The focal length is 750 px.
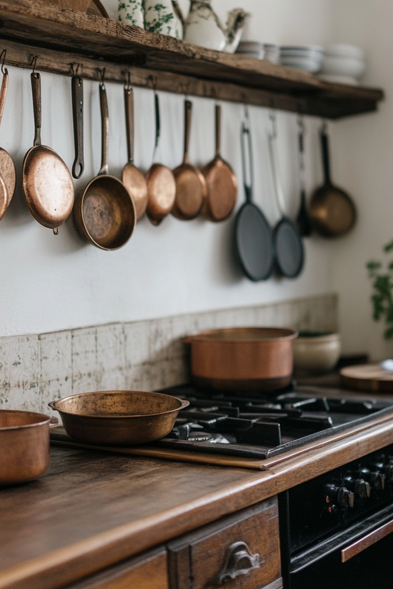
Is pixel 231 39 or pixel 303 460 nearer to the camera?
pixel 303 460

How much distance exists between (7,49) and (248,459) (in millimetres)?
1018

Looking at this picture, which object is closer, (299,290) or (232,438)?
(232,438)

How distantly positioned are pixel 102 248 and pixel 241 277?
711 millimetres

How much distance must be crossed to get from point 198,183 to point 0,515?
1265mm

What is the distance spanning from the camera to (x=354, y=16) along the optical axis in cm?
282

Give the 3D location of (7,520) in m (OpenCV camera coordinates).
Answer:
(-0.28, 0.34, 1.13)

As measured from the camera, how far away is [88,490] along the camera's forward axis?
4.17ft

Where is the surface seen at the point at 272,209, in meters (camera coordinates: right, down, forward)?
(0.26, -0.29, 2.59)

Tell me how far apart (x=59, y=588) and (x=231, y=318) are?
1.45m

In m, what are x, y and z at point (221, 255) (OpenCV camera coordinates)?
(0.08, -0.12, 2.36)

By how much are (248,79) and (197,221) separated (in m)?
0.45

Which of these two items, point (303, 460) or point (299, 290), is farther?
point (299, 290)

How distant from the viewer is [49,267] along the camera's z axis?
1.80m

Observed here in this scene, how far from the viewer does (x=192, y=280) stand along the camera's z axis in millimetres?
2258

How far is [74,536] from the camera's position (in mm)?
1052

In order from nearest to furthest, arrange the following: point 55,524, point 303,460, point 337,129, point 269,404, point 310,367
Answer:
1. point 55,524
2. point 303,460
3. point 269,404
4. point 310,367
5. point 337,129

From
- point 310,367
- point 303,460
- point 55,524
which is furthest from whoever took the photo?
point 310,367

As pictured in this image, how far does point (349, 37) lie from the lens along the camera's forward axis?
284 centimetres

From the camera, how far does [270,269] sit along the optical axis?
2.49 meters

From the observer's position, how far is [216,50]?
1966 millimetres

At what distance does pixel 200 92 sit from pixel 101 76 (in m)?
0.43

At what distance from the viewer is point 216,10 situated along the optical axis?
2337 mm
